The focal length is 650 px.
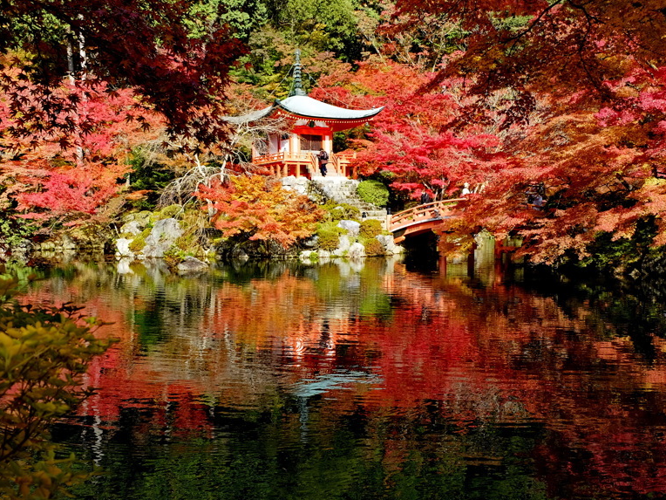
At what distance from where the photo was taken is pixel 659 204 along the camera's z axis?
12.9 meters

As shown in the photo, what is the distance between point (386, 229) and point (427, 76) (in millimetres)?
6781

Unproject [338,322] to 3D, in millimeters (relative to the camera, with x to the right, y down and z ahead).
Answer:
(94, 1216, 10830)

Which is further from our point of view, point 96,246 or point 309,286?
point 96,246

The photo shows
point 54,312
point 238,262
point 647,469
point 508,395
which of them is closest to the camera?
point 54,312

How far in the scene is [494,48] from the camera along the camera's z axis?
25.0 feet

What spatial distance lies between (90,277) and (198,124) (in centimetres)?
1378

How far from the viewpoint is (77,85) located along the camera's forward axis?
5.66 meters

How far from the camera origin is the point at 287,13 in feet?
105

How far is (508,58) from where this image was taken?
764 cm

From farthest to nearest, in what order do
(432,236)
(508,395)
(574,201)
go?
1. (432,236)
2. (574,201)
3. (508,395)

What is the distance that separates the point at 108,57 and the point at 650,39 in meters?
5.68

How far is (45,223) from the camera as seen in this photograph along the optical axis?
23124 millimetres

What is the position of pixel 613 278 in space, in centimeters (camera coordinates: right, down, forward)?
(687, 71, 1589)

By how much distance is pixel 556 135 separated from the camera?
49.0 feet

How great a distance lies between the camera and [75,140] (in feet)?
67.9

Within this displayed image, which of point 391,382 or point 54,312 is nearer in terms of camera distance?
point 54,312

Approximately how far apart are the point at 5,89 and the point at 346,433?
384 cm

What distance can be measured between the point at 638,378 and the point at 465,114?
13.5 ft

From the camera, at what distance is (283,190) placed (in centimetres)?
2271

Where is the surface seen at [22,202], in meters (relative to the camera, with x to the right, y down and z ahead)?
(-10.08, -1.52, 20.95)

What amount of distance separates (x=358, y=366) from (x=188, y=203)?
53.1ft

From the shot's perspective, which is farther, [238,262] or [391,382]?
[238,262]
